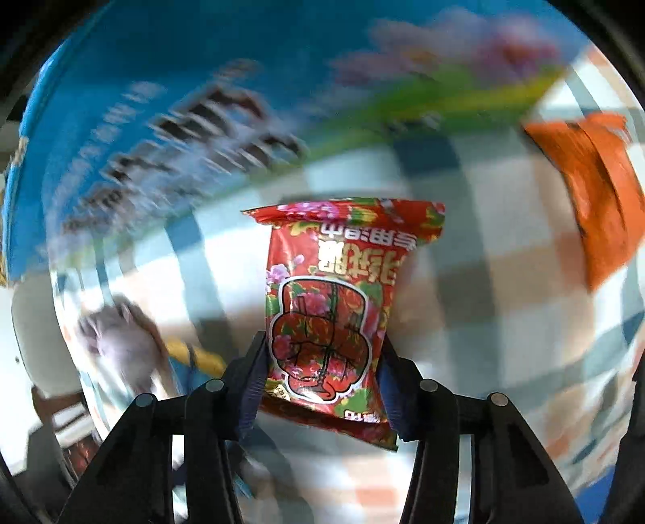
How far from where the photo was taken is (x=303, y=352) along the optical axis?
9.2 centimetres

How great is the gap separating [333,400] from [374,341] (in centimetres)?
3.2

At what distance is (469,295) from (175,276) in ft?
0.51

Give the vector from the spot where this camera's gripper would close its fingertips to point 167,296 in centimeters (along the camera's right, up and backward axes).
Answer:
(-9.8, 2.2, -0.6)

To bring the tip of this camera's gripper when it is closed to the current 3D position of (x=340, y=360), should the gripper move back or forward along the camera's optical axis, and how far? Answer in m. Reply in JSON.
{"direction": "back", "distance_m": 0.040}

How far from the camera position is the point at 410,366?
8.1cm

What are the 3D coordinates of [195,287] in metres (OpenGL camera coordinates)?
(-0.071, -0.008, -0.127)

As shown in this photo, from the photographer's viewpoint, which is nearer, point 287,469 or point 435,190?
point 435,190

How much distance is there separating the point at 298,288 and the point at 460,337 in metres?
0.07

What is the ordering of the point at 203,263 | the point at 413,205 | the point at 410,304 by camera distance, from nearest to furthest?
the point at 413,205
the point at 410,304
the point at 203,263

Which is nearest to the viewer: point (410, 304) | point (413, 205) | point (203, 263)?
point (413, 205)

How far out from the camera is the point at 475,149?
0.08 meters

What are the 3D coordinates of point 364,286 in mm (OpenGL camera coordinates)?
(15, -5, -84)

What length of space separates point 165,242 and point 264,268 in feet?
0.23

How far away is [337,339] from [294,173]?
7.3 centimetres

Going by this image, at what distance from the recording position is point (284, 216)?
0.09 m

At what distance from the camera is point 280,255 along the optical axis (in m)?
0.09

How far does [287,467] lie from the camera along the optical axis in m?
0.12

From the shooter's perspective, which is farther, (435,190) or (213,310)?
(213,310)

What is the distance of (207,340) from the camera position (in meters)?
0.13

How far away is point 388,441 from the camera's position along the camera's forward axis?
91 millimetres

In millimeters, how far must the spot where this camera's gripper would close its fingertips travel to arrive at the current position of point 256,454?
96

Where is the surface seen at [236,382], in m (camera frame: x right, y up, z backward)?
(-0.029, -0.037, -0.075)

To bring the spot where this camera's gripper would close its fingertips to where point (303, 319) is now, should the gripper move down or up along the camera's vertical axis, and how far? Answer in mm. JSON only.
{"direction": "up", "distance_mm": 20}

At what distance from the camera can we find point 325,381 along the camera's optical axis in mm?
92

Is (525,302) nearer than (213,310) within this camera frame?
Yes

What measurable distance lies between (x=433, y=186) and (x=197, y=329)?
14.3 centimetres
